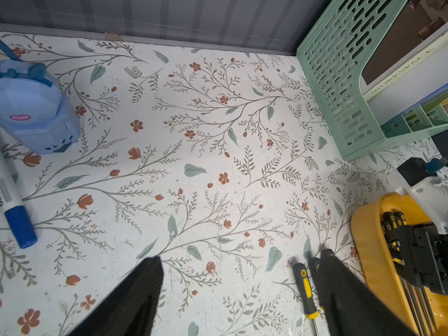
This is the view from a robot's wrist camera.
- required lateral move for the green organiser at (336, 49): right
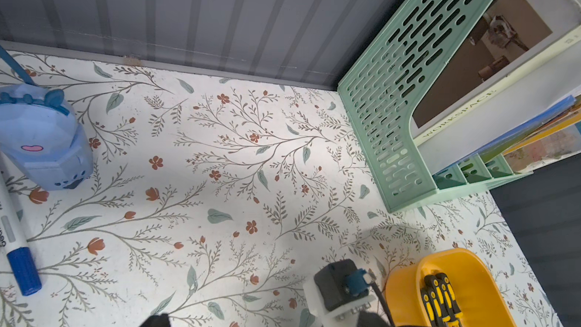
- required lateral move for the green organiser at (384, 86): right
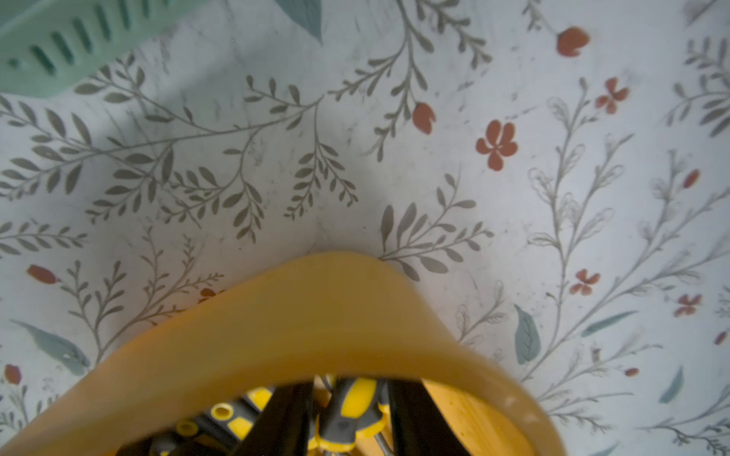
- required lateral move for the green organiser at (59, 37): left
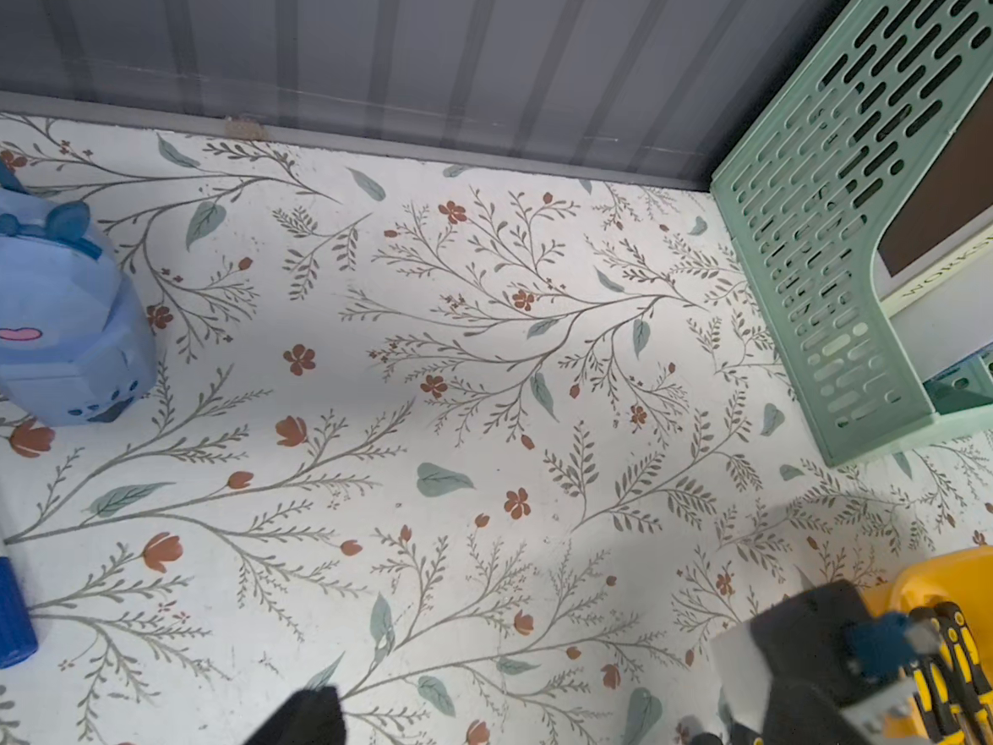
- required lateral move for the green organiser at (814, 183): right
